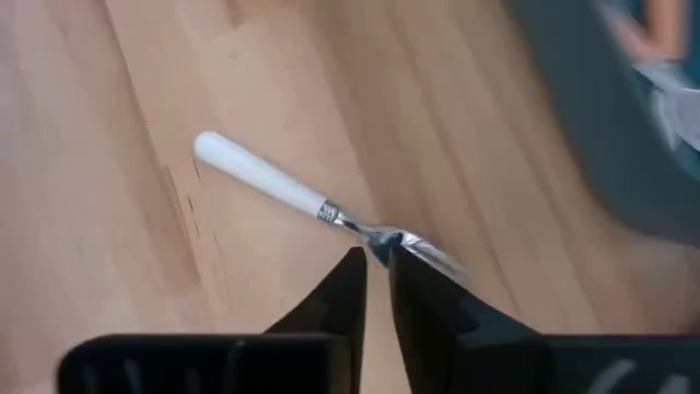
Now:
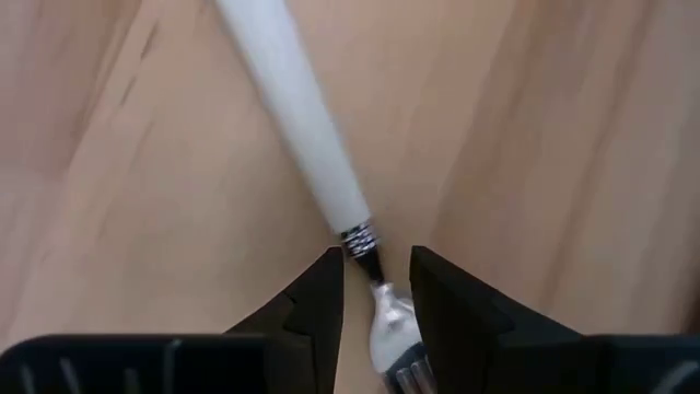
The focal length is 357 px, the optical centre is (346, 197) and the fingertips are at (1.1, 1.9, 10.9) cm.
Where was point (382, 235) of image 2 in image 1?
[342, 205]
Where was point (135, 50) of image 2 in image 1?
[188, 210]
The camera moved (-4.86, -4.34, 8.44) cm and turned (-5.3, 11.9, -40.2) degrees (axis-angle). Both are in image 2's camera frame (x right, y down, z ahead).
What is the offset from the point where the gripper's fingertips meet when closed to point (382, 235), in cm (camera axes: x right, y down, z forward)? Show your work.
Same point in image 1: (342, 205)
Lens distortion: small
Corrected for the turn = (342, 205) rotated by (5.3, -11.9, 40.2) degrees = (280, 144)
Disparity in x = 280 - 382 = -102 px
Pixels from centre = 280 - 346 = -66 px
Depth = (focal length × move right - pixels from centre × move ahead) / disparity = (357 × (-4.86) - (-66) × 8.44) / (-102) = (-1735.02 - (-557.04)) / (-102) = -1177.98 / (-102) = 11.5 cm
Right of the camera = (x - centre x) × depth / focal length = (382 - 346) × 11.5 / 357 = 1.2 cm
Down from the camera = (y - centre y) × depth / focal length = (235 - 197) × 11.5 / 357 = 1.2 cm
Offset = (right, down, depth) - fingertips = (1.2, 1.2, 11.5) - (1.1, 1.9, 10.9) = (0.1, -0.7, 0.6) cm
Is that point where the fingertips would close? maybe
